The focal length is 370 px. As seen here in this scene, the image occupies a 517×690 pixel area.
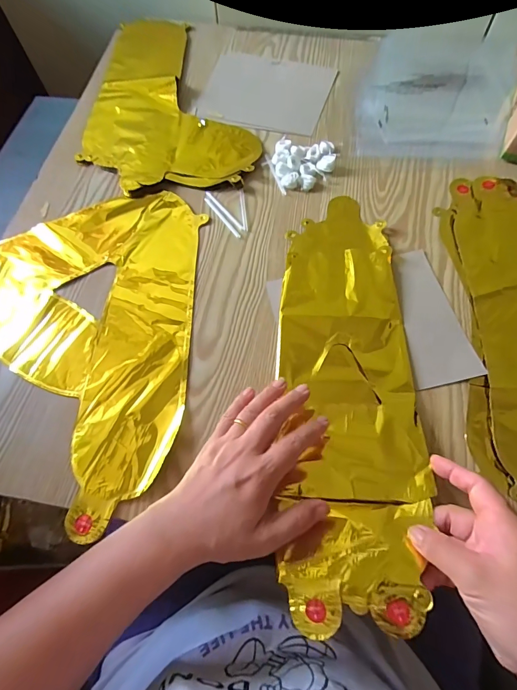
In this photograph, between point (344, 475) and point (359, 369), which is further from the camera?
point (359, 369)

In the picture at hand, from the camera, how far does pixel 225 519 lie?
0.874 feet

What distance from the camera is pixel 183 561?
25.9 cm

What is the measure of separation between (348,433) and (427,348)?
0.130 metres

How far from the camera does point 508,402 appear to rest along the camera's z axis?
0.358 metres

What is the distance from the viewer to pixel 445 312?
1.328 feet

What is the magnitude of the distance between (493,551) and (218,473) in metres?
0.194

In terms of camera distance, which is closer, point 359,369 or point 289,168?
point 359,369

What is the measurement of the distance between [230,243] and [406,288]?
0.716 ft

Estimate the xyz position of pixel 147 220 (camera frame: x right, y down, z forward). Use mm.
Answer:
(-145, -163, 482)

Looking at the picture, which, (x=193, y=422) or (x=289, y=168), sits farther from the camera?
(x=289, y=168)

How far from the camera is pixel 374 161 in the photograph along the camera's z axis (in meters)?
0.519

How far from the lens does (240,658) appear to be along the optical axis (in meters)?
0.316

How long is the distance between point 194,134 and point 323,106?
0.209 meters

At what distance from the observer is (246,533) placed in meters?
0.265

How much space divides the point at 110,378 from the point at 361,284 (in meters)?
0.294

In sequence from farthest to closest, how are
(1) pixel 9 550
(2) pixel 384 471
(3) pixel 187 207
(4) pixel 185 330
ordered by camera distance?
1. (1) pixel 9 550
2. (3) pixel 187 207
3. (4) pixel 185 330
4. (2) pixel 384 471

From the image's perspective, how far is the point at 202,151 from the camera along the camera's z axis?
0.534m

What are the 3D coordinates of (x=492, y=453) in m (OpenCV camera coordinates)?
(0.216, 0.100, 0.340)

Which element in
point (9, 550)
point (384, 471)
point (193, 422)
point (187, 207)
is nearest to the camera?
point (384, 471)

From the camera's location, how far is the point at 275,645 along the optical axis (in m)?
0.324

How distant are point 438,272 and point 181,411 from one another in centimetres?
33.0

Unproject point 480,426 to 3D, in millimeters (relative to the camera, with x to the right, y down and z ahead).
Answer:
(212, 77, 350)
